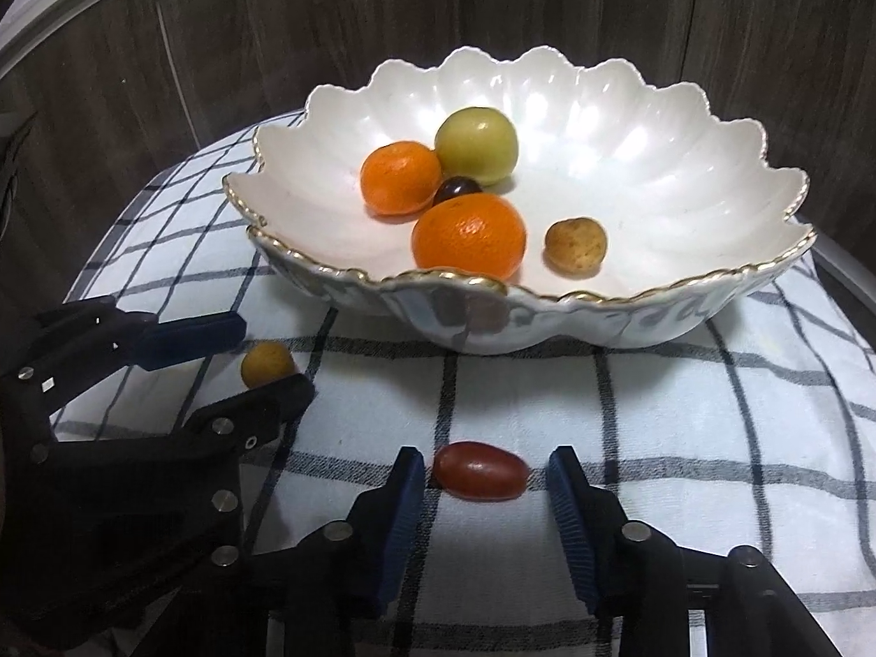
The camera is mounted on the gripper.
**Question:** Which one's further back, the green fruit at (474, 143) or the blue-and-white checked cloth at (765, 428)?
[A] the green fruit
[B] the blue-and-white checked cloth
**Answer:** A

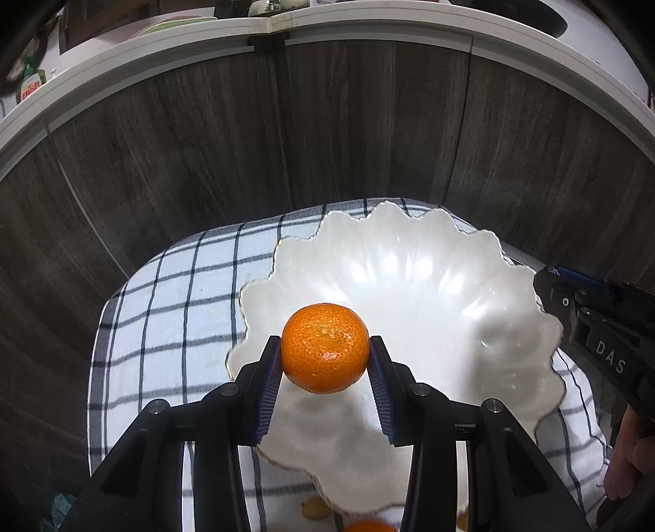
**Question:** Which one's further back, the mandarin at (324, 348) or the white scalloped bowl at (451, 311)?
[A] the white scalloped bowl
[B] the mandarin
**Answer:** A

